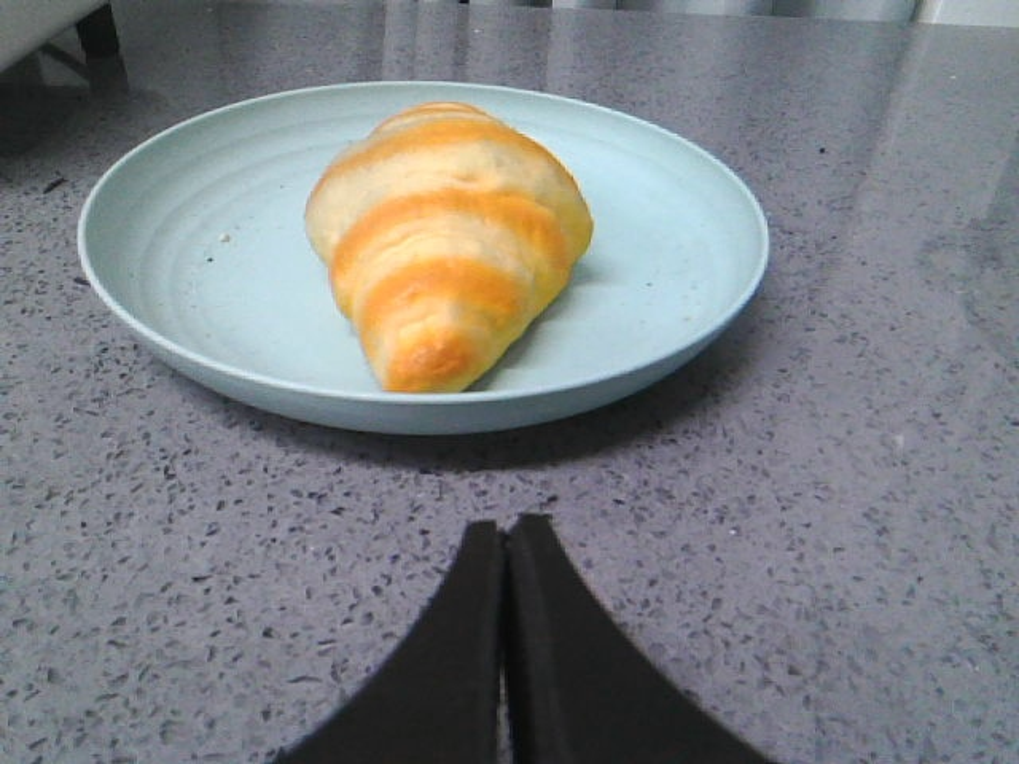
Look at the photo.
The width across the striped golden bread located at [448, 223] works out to 8 cm.
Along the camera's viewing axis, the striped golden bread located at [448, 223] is 21 cm out.
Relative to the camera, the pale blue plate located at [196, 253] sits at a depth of 25 cm.
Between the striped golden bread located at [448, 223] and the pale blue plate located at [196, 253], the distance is 9 cm.
